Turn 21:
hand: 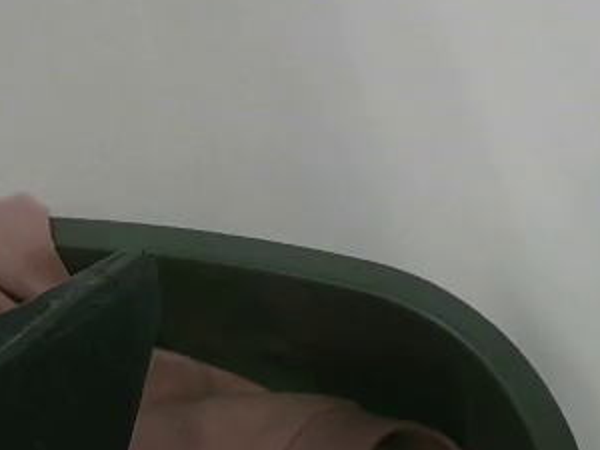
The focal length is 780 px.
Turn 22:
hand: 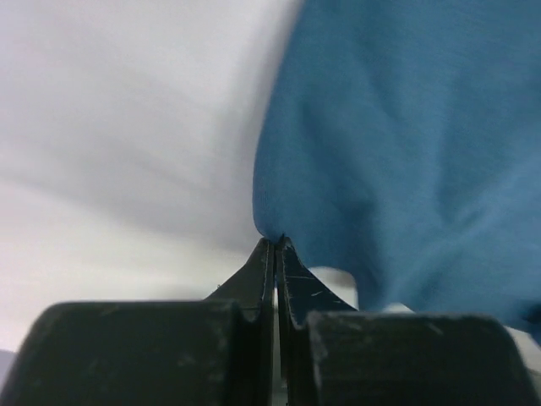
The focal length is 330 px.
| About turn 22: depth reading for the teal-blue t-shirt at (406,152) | 12.9 centimeters |
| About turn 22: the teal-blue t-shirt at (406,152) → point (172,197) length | 10.0 centimeters |
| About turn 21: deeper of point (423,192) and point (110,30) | point (110,30) |
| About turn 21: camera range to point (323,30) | 30.2 centimeters |
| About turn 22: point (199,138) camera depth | 12.5 centimeters |
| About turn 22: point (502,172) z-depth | 13.0 centimeters |
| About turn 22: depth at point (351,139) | 12.6 centimeters |
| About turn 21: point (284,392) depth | 21.3 centimeters |
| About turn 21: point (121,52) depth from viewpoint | 31.1 centimeters |
